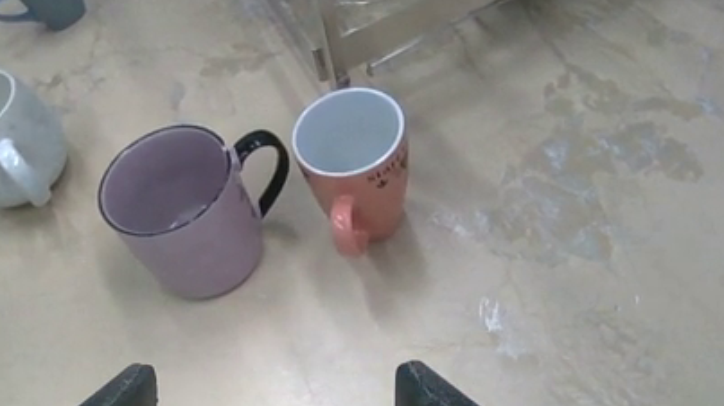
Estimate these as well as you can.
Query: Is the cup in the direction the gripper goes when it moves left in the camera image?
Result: no
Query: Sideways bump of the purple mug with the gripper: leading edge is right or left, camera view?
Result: left
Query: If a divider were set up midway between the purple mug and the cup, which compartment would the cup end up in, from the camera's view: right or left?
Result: right
